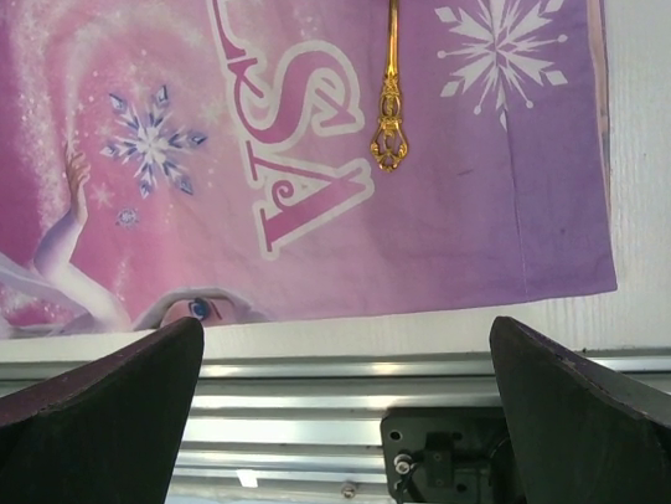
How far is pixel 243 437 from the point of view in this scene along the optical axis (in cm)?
35.6

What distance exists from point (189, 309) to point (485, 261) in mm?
194

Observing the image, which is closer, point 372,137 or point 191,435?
point 372,137

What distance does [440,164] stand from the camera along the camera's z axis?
0.868ft

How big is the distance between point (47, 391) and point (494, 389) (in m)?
0.26

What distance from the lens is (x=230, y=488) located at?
0.37m

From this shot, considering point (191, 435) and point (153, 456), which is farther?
point (191, 435)

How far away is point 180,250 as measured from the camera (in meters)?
0.32

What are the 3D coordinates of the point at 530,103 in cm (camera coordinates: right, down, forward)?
(10.0, -7.6, 24.5)

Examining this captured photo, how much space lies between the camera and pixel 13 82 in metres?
0.31

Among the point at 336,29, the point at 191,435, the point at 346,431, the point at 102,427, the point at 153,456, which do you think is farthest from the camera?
the point at 191,435

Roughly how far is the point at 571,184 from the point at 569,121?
0.03 meters

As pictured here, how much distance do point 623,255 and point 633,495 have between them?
21.8 centimetres

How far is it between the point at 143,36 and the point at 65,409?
256 millimetres

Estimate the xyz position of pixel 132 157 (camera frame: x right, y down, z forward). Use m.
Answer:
(-0.125, -0.059, 0.305)

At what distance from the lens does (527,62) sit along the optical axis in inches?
9.43

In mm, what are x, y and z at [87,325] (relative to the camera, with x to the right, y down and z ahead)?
(-178, 53, 354)

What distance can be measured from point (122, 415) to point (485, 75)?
226mm

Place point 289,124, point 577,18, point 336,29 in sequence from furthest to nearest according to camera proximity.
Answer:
point 289,124, point 336,29, point 577,18

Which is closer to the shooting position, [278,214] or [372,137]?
[372,137]

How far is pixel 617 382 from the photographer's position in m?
0.09

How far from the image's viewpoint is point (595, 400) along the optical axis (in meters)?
0.08

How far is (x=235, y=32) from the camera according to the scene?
0.27m
